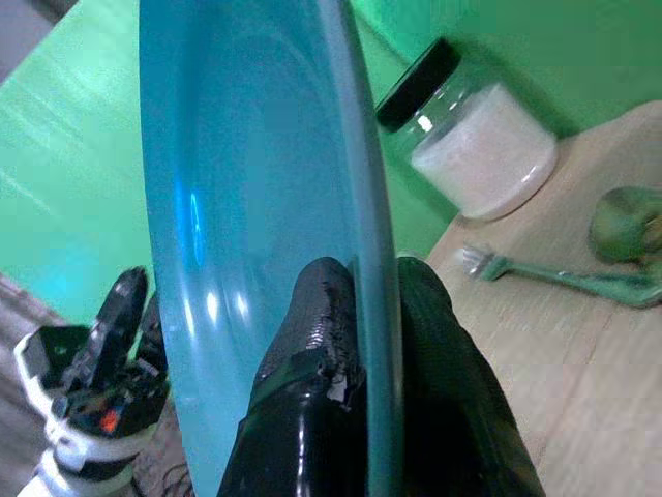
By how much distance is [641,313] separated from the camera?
0.688 ft

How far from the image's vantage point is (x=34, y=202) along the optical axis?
0.46 metres

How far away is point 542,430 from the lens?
8.26 inches

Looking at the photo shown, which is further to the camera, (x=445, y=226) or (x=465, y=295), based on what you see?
(x=445, y=226)

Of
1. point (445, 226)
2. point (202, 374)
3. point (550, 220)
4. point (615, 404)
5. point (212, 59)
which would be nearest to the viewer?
point (212, 59)

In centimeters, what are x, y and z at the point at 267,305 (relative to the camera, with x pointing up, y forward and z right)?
(-2.5, 17.4, -2.5)

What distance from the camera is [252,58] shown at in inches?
5.02

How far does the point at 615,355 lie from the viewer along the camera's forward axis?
20.5 cm

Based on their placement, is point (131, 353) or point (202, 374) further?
point (131, 353)

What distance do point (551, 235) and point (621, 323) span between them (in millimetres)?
120

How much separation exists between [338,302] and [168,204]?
0.582 ft

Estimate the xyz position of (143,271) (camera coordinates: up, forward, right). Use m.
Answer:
(-0.016, 0.258, -0.114)

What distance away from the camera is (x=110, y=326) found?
0.26 m

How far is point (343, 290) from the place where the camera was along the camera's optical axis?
74mm

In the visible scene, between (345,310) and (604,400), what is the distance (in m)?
0.19

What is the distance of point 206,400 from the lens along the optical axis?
0.22 m

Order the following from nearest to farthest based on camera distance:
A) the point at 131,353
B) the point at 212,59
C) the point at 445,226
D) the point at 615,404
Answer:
the point at 212,59, the point at 615,404, the point at 131,353, the point at 445,226

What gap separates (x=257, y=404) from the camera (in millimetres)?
64

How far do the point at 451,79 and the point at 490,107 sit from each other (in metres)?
0.04

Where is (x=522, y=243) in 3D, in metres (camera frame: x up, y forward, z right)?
(0.001, 0.350, 0.164)

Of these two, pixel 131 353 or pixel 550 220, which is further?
pixel 550 220

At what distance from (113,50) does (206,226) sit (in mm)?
370

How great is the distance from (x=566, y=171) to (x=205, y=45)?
1.121 feet
